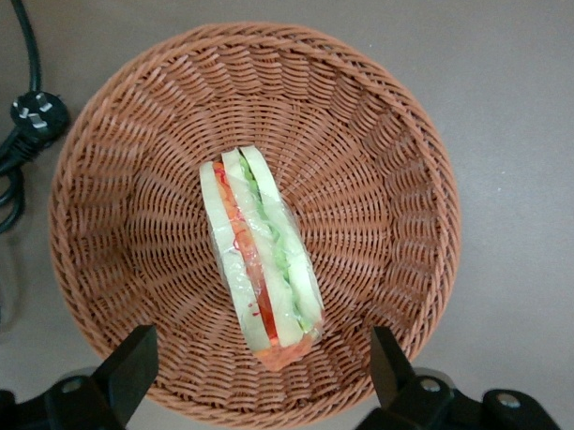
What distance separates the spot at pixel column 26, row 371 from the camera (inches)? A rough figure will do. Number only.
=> 13
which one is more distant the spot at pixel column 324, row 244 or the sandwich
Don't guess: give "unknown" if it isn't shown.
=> spot at pixel column 324, row 244
